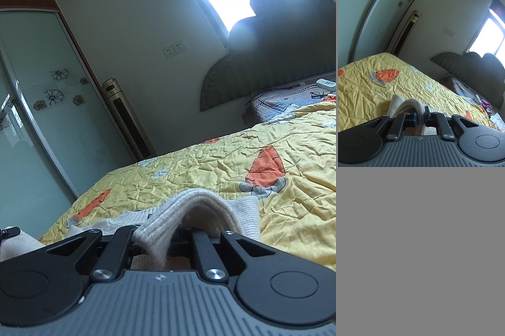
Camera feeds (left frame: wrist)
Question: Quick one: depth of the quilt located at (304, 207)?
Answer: Somewhere near 24.0 cm.

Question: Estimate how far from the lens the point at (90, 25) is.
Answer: 127.3 cm or so.

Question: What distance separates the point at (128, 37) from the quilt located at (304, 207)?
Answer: That's roughly 161.5 cm.

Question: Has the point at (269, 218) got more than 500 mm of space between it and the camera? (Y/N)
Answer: N.

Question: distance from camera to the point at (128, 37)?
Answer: 127.5 cm from the camera.

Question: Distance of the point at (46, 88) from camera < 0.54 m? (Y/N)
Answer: N.

